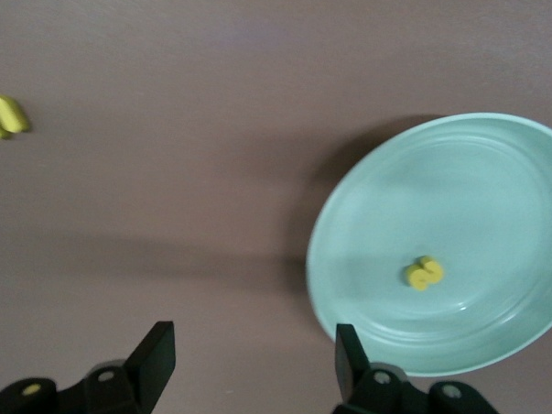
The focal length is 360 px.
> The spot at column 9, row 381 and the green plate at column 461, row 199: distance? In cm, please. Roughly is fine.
About 39 centimeters.
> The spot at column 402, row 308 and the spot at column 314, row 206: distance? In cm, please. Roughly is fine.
About 11 centimeters.
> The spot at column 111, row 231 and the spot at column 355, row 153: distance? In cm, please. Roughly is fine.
About 18 centimeters.
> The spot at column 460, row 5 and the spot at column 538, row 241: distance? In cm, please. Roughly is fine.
About 17 centimeters.
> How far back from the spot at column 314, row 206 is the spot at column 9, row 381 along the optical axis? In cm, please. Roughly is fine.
About 5 centimeters.
